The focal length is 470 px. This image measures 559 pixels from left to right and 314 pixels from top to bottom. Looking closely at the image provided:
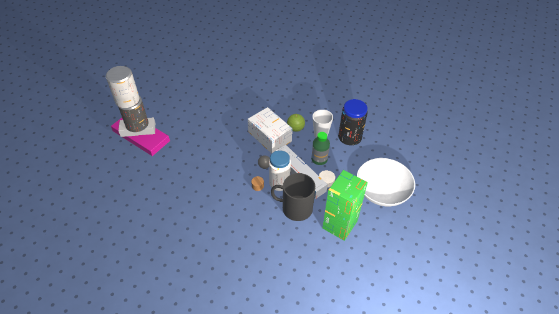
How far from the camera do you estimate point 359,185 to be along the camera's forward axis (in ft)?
3.96

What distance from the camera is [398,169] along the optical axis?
1.45m

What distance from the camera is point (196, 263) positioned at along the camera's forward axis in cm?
127.8

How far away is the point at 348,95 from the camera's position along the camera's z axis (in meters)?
1.71

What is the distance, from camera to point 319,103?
5.518ft

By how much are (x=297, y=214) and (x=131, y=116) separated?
0.60 metres

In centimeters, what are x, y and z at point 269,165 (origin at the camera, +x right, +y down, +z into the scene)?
(-2.8, 2.5, 136.1)

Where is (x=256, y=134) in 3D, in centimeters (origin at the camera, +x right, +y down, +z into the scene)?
(-7.6, -7.6, 154.3)

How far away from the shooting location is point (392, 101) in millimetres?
1691

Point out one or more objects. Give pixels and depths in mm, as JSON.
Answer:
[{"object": "cup", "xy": [322, 119], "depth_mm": 1565}, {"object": "bowl", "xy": [387, 182], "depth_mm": 1455}, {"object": "cylinder", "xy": [257, 183], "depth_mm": 1420}, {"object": "can", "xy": [135, 117], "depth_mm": 1451}]

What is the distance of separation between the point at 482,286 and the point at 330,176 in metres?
0.52

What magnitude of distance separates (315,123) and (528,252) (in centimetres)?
72.6

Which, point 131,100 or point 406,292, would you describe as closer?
point 406,292

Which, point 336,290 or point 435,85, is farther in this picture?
point 435,85

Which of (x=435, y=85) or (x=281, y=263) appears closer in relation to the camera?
(x=281, y=263)

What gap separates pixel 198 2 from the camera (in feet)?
6.83

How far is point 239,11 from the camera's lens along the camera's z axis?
2041 millimetres

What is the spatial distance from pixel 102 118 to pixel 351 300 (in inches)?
40.91
